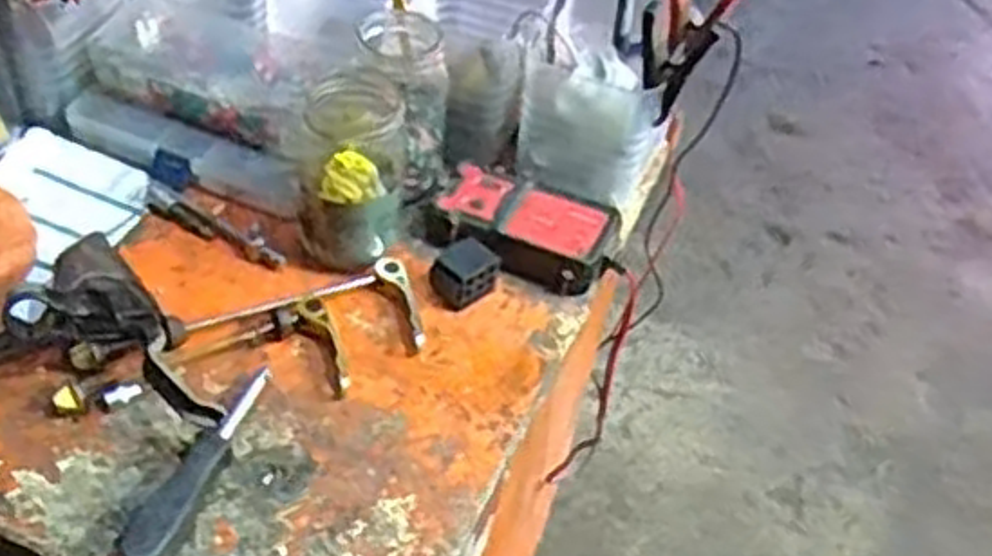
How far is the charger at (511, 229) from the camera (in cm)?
68.6
